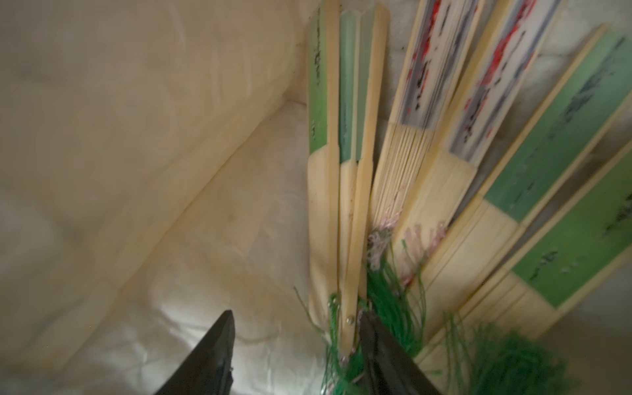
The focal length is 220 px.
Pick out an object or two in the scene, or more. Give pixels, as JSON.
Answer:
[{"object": "green tassels", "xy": [389, 293]}, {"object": "green fan", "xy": [349, 223]}]

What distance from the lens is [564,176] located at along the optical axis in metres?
0.11

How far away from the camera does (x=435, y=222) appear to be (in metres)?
0.13

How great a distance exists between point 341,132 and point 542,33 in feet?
0.34

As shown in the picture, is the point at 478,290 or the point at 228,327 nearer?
the point at 228,327

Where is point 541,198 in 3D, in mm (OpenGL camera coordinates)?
(117, 0, -109)

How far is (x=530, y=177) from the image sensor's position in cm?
11.1

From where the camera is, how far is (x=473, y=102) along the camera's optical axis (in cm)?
11.7

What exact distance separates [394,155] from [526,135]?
0.205 ft

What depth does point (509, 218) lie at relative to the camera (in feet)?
0.37

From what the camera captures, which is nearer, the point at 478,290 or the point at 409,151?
the point at 478,290

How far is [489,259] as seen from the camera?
0.11m

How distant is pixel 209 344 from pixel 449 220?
5.19 inches

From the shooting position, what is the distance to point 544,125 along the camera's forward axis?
0.11 m

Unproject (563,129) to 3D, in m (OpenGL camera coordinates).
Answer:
(0.122, 0.030, -0.104)

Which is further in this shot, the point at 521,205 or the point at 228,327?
the point at 521,205

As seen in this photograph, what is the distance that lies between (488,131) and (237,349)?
0.621 ft

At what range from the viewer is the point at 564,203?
0.360ft
